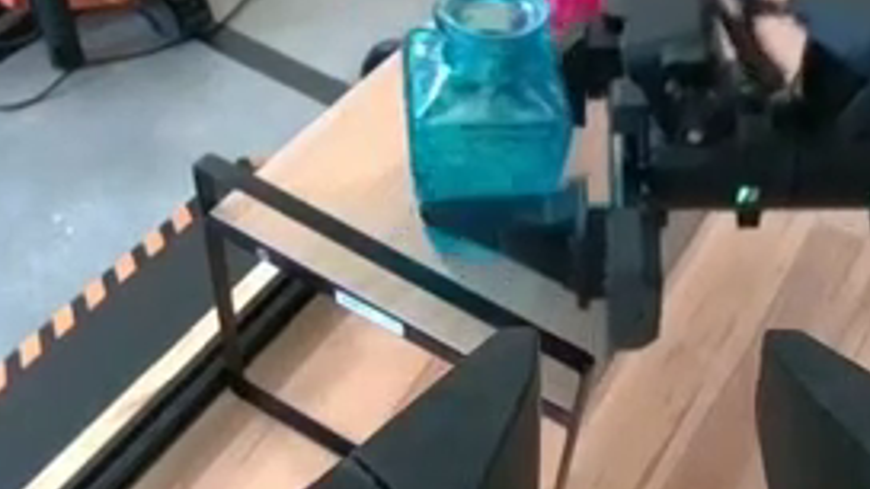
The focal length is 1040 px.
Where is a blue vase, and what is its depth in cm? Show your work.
Location: (490, 97)
Endpoints: (403, 94), (559, 81)
Size in the image = sqrt((559 - 403)^2 + (94 - 81)^2) = 157 px
Real size: about 6.5 cm
Depth = focal length * real size / size in the image = 1040 * 6.5 / 157 = 43.1 cm
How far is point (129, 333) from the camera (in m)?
1.56
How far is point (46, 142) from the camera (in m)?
1.84
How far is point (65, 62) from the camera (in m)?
1.95
